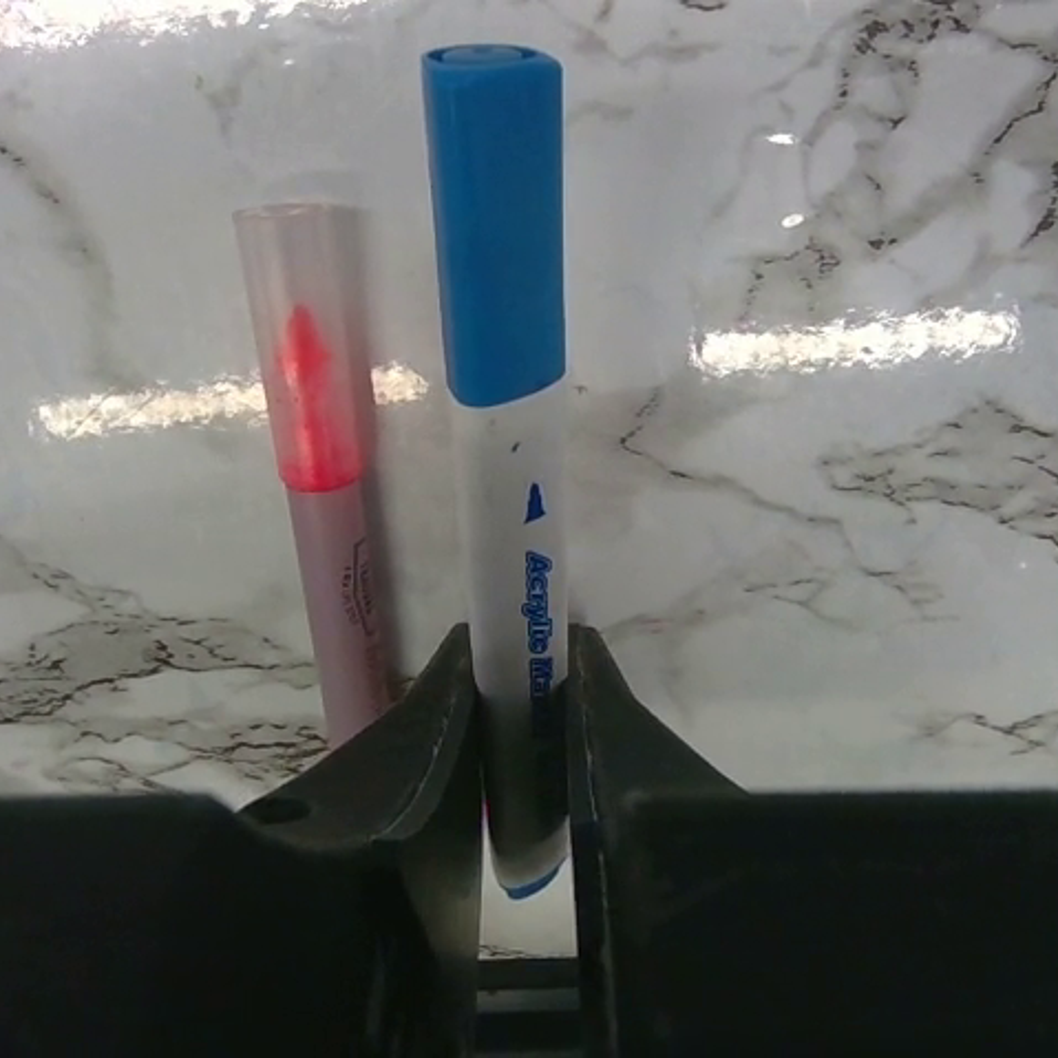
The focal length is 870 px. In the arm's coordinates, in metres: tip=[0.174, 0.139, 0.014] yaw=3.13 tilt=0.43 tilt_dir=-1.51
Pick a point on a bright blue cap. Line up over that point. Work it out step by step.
Bright blue cap: pixel (489, 93)
Where the gripper would land: (531, 649)
Gap right in the picture ≈ 0.003 m
Gap up in the picture ≈ 0.084 m
Picture right, in the arm's axes = (cos(yaw), sin(yaw)) = (cos(3.13), sin(3.13)) = (-1.000, 0.012)
Picture up, in the arm's axes = (-sin(yaw), cos(yaw)) = (-0.012, -1.000)
Move = gap right * picture right + gap up * picture up = 0.003 * (-1.000, 0.012) + 0.084 * (-0.012, -1.000) = (-0.004, -0.084) m
Target = tip + move = (0.174, 0.139) + (-0.004, -0.084) = (0.170, 0.055) m
Length of the move = sqrt((-0.004)^2 + (-0.084)^2) = 0.084 m
Already lined up (within 0.02 m)? 0.084 >= 0.02, so no
